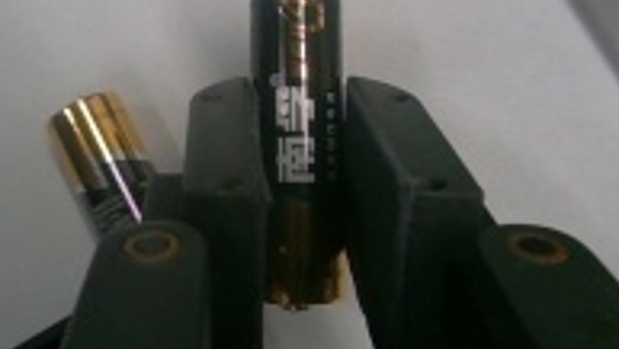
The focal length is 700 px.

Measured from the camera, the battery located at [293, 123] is 97 millimeters away.
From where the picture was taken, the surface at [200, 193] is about 76 millimeters away.
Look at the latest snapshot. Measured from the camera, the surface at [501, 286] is 68 millimeters away.
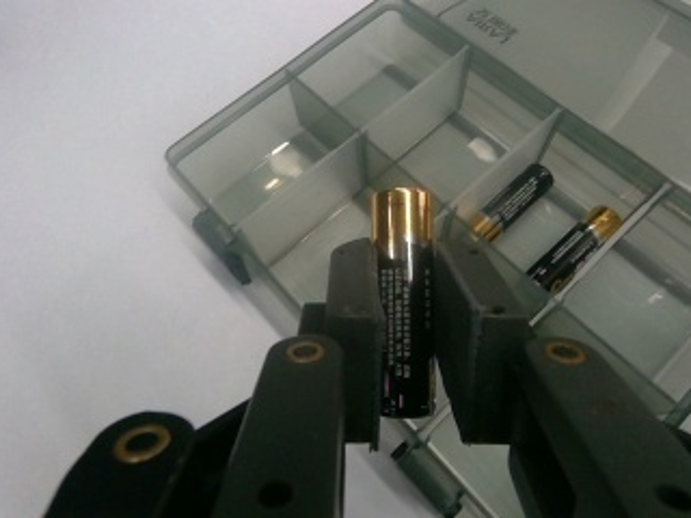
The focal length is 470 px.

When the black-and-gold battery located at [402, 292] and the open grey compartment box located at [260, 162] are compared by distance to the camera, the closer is the black-and-gold battery.
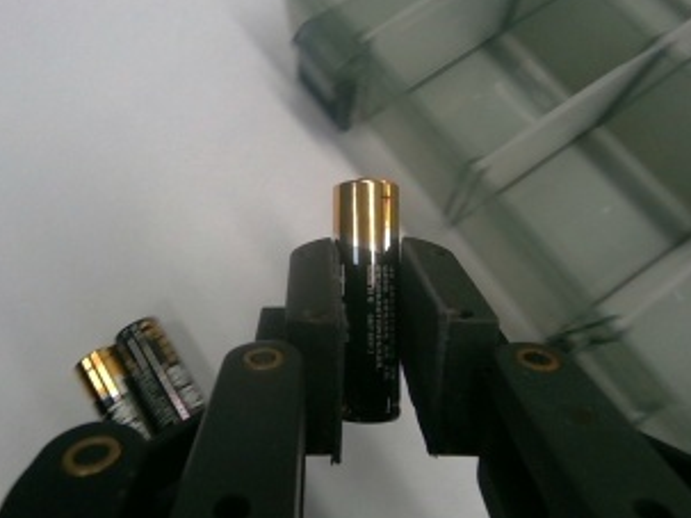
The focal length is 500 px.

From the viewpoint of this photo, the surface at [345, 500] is 141 millimeters away.
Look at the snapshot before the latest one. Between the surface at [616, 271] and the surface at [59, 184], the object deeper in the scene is the surface at [59, 184].
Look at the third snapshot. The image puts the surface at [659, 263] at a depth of 149 millimeters.
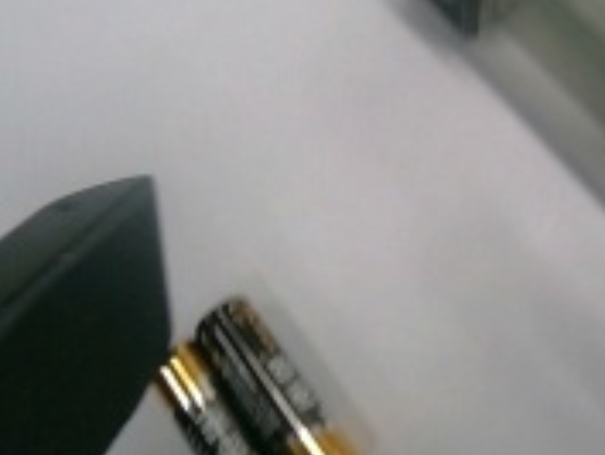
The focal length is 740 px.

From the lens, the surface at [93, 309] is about 81 millimeters away.
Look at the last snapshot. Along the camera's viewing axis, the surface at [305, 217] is 192 millimeters out.
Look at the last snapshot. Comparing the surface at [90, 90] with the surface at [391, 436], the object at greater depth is the surface at [90, 90].
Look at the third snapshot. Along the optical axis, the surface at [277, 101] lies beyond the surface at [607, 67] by 24 millimeters.
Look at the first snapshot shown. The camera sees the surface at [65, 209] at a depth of 127 millimeters.
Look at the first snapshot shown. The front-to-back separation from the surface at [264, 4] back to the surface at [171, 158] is 32 millimeters.
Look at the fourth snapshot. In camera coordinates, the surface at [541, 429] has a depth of 162 millimeters.
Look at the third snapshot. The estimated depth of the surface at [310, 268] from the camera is 93 millimeters.
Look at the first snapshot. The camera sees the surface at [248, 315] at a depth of 78 millimeters.
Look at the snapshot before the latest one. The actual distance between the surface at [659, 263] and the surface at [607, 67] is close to 61 millimeters.
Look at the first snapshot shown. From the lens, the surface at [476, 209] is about 77 millimeters away.
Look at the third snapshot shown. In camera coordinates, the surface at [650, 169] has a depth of 163 millimeters.
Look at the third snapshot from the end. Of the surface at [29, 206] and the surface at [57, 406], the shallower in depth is the surface at [57, 406].
